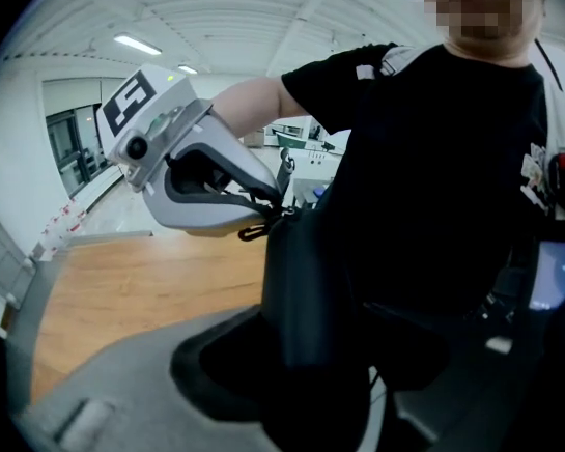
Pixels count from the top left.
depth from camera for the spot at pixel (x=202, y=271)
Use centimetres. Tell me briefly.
About 46.5 centimeters from the camera.
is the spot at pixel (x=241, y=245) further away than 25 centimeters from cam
yes
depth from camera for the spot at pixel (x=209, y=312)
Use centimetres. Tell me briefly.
It's about 37.4 centimeters away.
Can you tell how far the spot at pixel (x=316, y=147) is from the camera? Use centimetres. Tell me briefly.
Its depth is about 340.9 centimeters.
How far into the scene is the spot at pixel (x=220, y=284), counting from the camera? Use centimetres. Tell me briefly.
Its depth is about 43.8 centimeters.
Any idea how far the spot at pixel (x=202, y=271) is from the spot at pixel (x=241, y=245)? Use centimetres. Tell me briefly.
It's about 15.5 centimeters.
